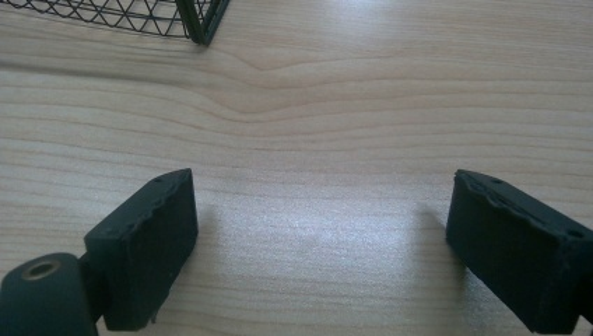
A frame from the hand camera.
Input: What's the camera depth reading for the spot at [437, 297]? Tell me briefly.
Output: About 0.093 metres from the camera.
Input: Would the spot at [487, 147] be more than 0.25 metres from the camera in this shot?
Output: No
Input: I want the one farther from the camera, the spot at [267, 88] or the spot at [223, 237]. Tell me briefly.
Output: The spot at [267, 88] is the farther one.
Input: Determine the distance from the spot at [437, 297] to the spot at [487, 147]. Tell me briefly.
Output: It comes to 0.063 metres.
Input: the depth at the spot at [343, 202]? Tell me briefly.
Output: About 0.108 metres from the camera.
Input: How far back from the lens is the spot at [251, 79]? Tell me briefly.
Output: I'd estimate 0.136 metres.
Input: how far away is the spot at [267, 88] from the spot at [251, 79]
Tell me briefly.
Output: Straight line: 0.010 metres.
Input: Say how far the spot at [343, 202] is from the spot at [267, 46]. Tell me briefly.
Output: About 0.085 metres.
